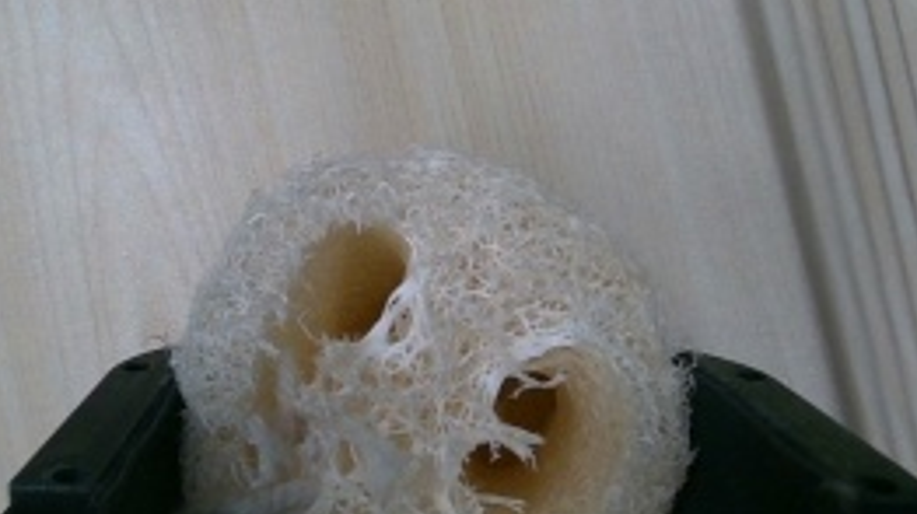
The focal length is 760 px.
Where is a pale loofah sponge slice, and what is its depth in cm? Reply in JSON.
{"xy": [432, 382], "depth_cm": 7.4}
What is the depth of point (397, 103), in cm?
16.4
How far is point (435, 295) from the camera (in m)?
0.07
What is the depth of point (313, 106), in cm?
16.6
